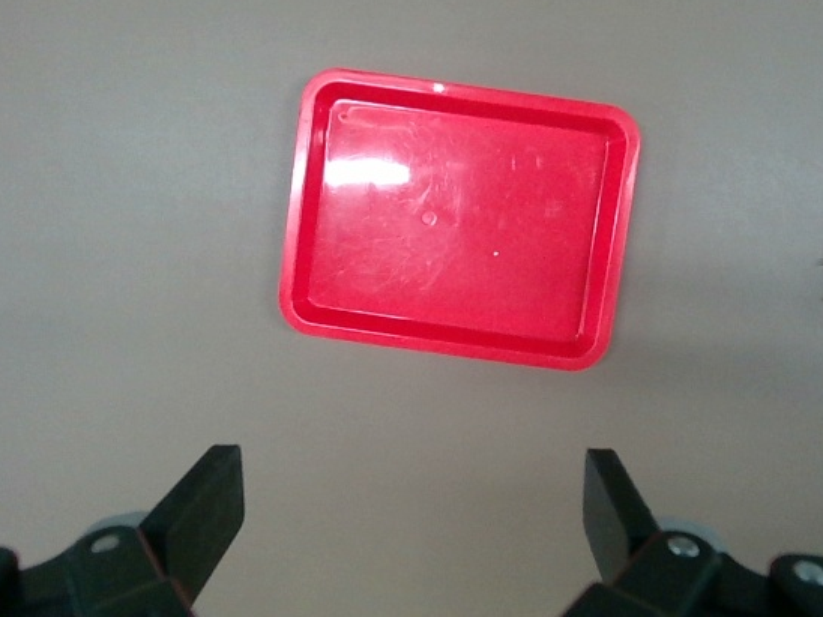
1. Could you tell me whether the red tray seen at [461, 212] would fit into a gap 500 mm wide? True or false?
true
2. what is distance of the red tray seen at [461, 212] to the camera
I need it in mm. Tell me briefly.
Close to 597 mm.
